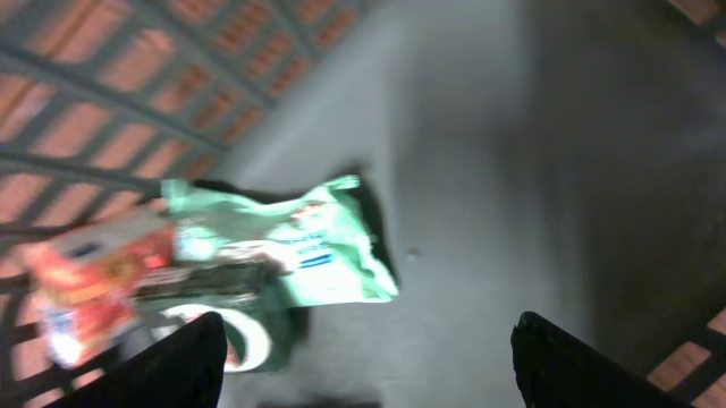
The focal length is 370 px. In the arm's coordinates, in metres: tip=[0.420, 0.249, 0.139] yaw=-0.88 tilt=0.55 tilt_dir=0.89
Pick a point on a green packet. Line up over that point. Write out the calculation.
Green packet: at (306, 234)
Where the gripper would land: (385, 283)
Error right in the picture: about -0.038 m
Error up in the picture: about 0.025 m
Picture right, in the arm's axes = (cos(yaw), sin(yaw)) = (cos(-0.88), sin(-0.88)) = (0.637, -0.771)
Picture up, in the arm's axes = (-sin(yaw), cos(yaw)) = (0.771, 0.637)
Move = error right * picture right + error up * picture up = -0.038 * (0.637, -0.771) + 0.025 * (0.771, 0.637) = (-0.005, 0.045) m
Goal = tip + move = (0.420, 0.249) + (-0.005, 0.045) = (0.415, 0.294) m
Length of the move = sqrt((-0.005)^2 + 0.045^2) = 0.045 m
Lined up already (within 0.02 m)? 0.045 >= 0.02, so no
